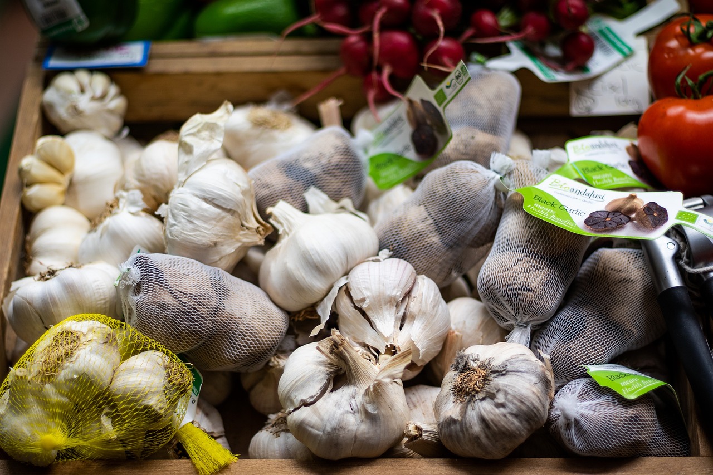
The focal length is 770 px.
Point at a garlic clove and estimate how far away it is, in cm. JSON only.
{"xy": [39, 172], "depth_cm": 53.1}
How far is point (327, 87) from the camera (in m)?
0.612
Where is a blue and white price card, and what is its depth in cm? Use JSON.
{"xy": [99, 56], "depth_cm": 61.1}
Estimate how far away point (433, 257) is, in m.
0.472
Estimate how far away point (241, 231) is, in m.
0.476
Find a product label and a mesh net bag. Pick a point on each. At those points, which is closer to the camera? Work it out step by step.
Product label: pixel (414, 130), depth ≈ 53.0 cm
Mesh net bag: pixel (527, 262), depth ≈ 44.0 cm
Compare the depths: 44.0 < 53.0
Closer: mesh net bag
